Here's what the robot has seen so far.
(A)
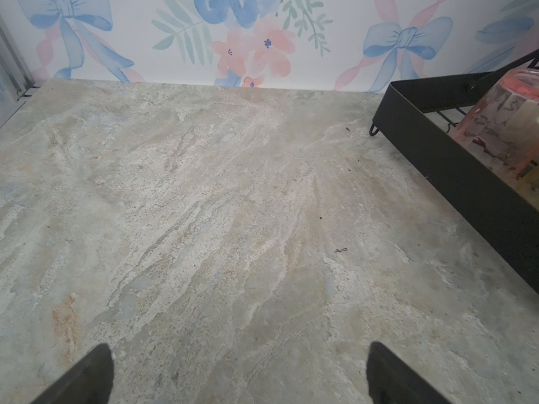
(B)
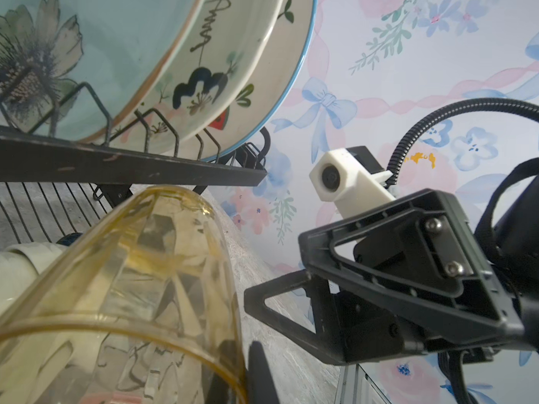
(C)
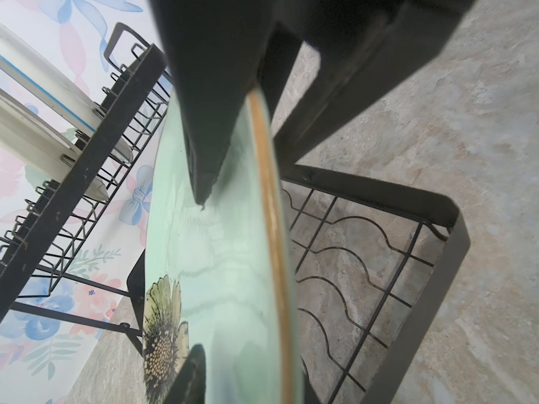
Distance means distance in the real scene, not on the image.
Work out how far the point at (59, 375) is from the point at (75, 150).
Straight line: 61.2 cm.

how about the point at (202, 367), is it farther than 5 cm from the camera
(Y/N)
Y.

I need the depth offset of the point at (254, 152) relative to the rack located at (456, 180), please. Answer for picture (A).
Close to 5.9 cm.

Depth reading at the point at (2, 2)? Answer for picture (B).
The point at (2, 2) sits about 15.4 cm away.

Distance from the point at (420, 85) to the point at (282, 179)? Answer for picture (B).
34.7 cm

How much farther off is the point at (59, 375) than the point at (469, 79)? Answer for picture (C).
Approximately 22.9 cm.

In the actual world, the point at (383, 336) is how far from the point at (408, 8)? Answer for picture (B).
It comes to 64.6 cm.

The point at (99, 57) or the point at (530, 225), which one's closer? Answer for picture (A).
The point at (530, 225) sits closer.

